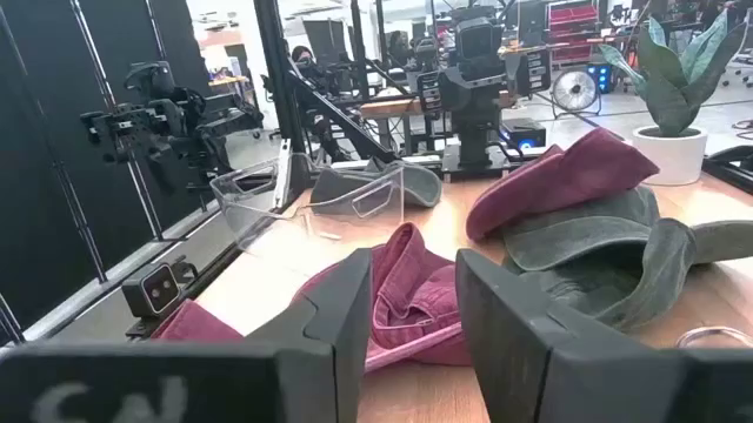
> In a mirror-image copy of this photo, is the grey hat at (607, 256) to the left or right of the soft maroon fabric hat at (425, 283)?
Left
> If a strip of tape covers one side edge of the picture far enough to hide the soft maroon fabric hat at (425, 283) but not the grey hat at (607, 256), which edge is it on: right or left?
Left
